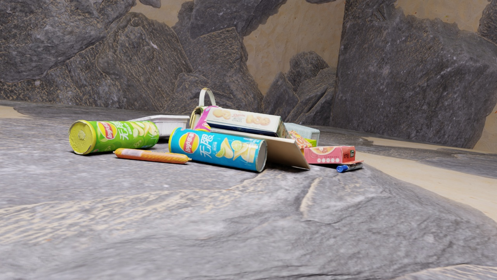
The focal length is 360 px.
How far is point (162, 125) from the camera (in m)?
1.041
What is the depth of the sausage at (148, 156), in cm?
75.0
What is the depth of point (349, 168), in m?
0.911
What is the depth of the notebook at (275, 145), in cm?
84.3
